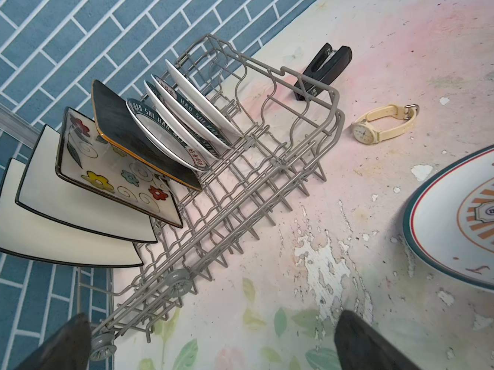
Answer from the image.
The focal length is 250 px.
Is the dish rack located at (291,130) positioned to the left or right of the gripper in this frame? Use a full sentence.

In the photo, the dish rack located at (291,130) is found to the right of the gripper.

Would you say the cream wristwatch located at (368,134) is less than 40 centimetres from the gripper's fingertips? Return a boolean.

True

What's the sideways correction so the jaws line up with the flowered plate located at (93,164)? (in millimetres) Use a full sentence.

The arm's lateral step to align the jaws with the flowered plate located at (93,164) is 174 millimetres left.

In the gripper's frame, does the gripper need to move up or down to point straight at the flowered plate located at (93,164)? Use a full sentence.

For pointing at the flowered plate located at (93,164), the required vertical shift in the end effector's frame is down.

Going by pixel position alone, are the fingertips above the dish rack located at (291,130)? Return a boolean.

False.

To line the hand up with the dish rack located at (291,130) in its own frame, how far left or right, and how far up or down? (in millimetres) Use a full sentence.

The in-plane displacement from the gripper axis to the dish rack located at (291,130) amounts to 126 millimetres right and 36 millimetres down.

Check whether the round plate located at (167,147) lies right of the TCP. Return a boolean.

False

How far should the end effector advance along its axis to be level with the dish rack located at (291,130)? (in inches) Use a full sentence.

The gripper's remaining advance to be level with the dish rack located at (291,130) is 12.7 inches.

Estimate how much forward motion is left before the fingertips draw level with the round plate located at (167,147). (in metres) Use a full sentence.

Along the tool axis, the round plate located at (167,147) sits beyond the tool tip by 0.303 metres.

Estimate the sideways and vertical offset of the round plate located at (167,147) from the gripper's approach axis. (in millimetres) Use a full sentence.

The in-plane displacement from the gripper axis to the round plate located at (167,147) amounts to 71 millimetres left and 55 millimetres down.

